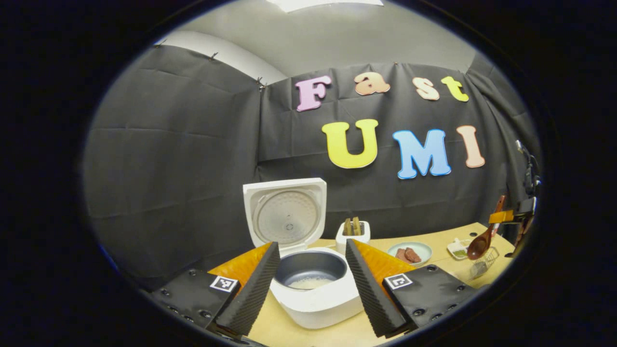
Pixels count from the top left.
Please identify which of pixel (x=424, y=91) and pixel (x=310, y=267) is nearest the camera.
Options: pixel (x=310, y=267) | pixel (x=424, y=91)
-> pixel (x=310, y=267)
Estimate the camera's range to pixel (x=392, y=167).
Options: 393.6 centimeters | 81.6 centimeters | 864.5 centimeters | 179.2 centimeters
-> 81.6 centimeters
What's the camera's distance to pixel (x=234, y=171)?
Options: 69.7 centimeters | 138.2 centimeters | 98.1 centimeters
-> 98.1 centimeters
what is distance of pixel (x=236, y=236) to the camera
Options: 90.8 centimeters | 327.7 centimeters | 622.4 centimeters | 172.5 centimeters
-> 90.8 centimeters
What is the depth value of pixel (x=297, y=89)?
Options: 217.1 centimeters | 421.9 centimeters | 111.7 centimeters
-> 111.7 centimeters
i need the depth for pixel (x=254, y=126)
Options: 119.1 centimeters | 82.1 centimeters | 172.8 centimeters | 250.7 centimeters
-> 119.1 centimeters
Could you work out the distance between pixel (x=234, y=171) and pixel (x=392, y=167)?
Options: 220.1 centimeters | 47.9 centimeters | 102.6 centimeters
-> 102.6 centimeters
